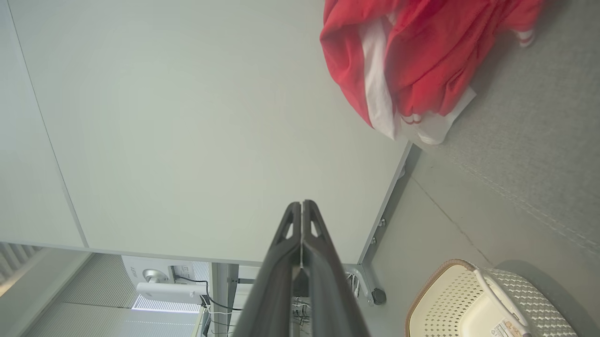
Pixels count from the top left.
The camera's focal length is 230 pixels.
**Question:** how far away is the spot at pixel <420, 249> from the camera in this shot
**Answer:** 0.734 m

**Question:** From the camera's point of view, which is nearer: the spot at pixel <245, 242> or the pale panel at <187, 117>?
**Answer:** the pale panel at <187, 117>

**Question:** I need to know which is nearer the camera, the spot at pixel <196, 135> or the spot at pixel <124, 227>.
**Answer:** the spot at pixel <196, 135>

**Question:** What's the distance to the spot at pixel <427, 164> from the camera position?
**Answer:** 0.743 m

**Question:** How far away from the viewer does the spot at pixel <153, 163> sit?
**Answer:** 0.740 m

